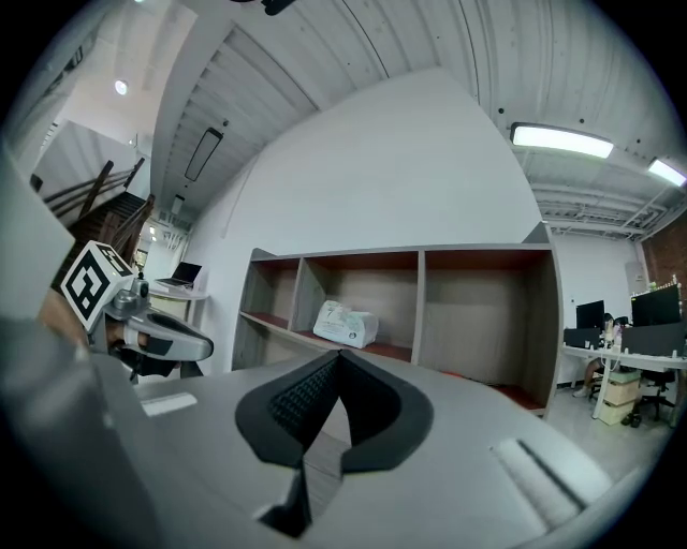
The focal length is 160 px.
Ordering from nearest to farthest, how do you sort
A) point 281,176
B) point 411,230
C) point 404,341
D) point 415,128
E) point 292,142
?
point 404,341
point 411,230
point 415,128
point 281,176
point 292,142

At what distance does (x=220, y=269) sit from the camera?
1.126 metres

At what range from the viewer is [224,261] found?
3.658 feet

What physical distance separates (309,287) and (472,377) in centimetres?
47.4

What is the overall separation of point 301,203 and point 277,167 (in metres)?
0.640

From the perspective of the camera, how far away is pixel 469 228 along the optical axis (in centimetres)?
35.4

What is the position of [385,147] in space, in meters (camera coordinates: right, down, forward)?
(0.183, -0.528, 0.576)

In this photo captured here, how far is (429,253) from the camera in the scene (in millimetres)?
287

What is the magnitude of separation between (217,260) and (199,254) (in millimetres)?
1040

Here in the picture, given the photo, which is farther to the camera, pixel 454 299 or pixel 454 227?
pixel 454 227

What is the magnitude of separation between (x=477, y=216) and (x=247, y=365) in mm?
954

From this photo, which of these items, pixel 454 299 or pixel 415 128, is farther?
pixel 415 128

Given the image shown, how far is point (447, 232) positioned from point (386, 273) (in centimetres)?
20.1

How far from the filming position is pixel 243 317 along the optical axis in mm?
568

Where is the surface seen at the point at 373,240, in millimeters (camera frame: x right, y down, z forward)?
(95, -97, 496)

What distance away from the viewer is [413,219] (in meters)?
0.442

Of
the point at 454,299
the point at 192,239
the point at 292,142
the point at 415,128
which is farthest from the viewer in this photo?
the point at 192,239

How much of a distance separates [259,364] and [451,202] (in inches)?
36.51

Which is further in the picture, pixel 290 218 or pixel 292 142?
pixel 292 142

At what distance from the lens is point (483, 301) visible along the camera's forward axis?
0.297m

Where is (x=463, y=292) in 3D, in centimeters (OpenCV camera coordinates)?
(28.2, 4.9, 32.6)

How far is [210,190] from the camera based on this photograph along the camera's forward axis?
2400mm

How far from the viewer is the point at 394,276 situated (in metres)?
0.431
